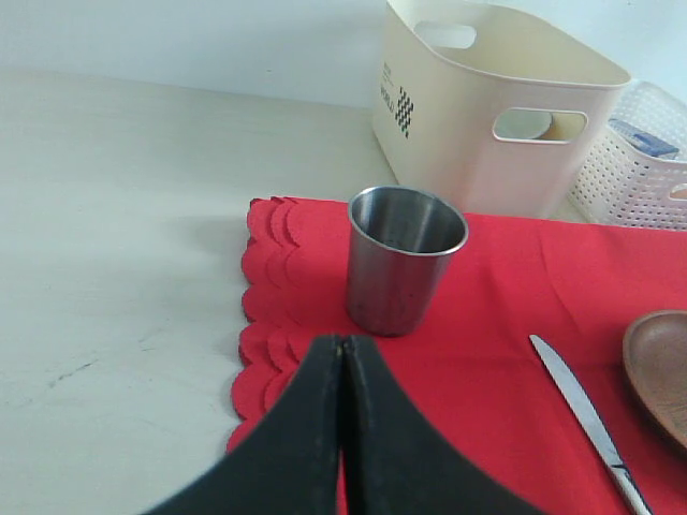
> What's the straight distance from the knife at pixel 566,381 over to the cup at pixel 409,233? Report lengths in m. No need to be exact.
About 0.14m
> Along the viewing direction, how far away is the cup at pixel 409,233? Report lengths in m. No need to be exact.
About 0.36m
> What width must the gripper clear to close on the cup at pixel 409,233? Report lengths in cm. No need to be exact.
About 6cm
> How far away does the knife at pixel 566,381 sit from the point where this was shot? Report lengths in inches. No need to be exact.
About 14in
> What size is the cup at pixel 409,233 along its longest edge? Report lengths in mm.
About 98mm
